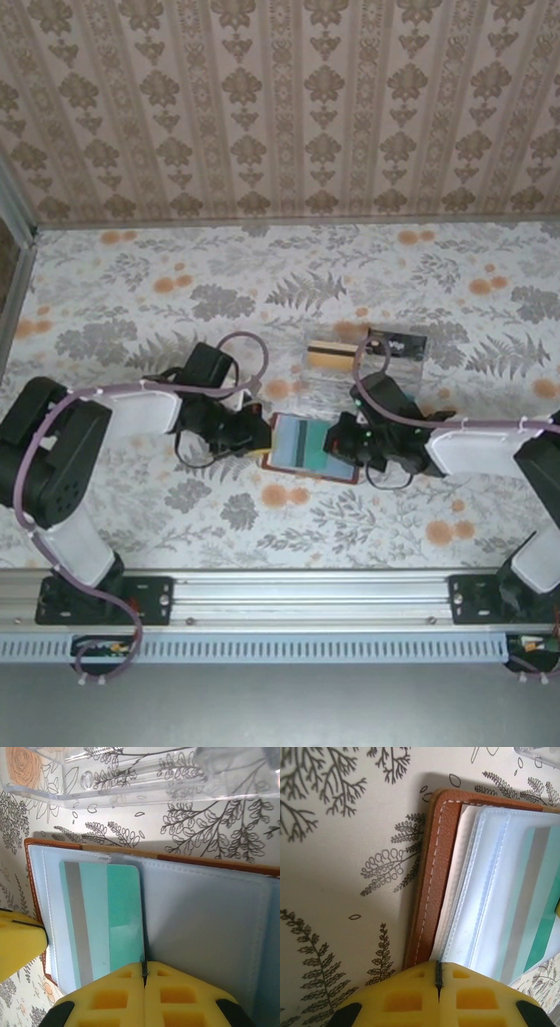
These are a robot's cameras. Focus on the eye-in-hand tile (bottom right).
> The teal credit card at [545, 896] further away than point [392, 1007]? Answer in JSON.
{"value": true}
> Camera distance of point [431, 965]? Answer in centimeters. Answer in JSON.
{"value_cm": 8.6}
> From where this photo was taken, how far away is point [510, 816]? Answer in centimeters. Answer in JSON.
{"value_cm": 8.2}
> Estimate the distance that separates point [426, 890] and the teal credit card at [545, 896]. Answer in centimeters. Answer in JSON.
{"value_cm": 8.1}
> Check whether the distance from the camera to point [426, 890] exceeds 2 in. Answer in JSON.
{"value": true}
